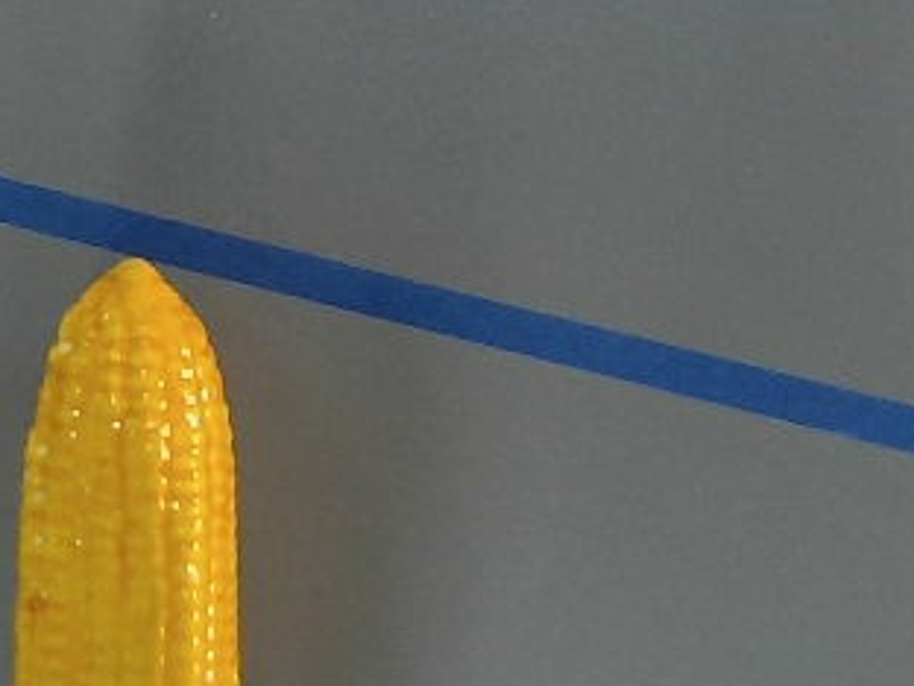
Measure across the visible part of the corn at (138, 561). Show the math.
Real span ≈ 4.2 cm
Endpoints: (19, 561), (235, 561)
Span in pixels = 235 - 19 = 216 px
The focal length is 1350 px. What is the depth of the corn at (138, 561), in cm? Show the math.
Distance = focal length * real span / span in pixels = 1350 * 4.2 / 216 = 26.2 cm
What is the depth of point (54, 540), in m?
0.26
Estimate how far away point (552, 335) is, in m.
0.30
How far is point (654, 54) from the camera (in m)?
0.30
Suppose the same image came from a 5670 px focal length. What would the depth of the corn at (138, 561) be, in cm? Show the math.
Distance = focal length * real span / span in pixels = 5670 * 4.2 / 216 = 110.2 cm
